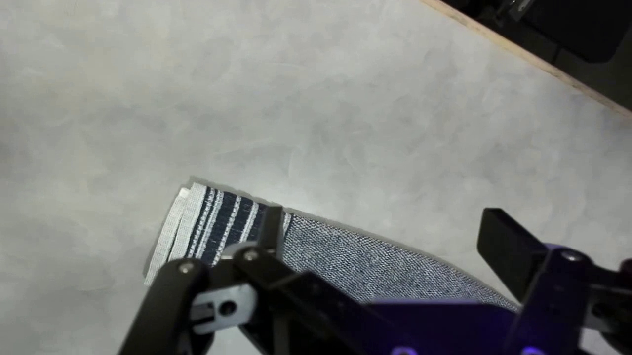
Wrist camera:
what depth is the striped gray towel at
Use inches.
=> 14.8
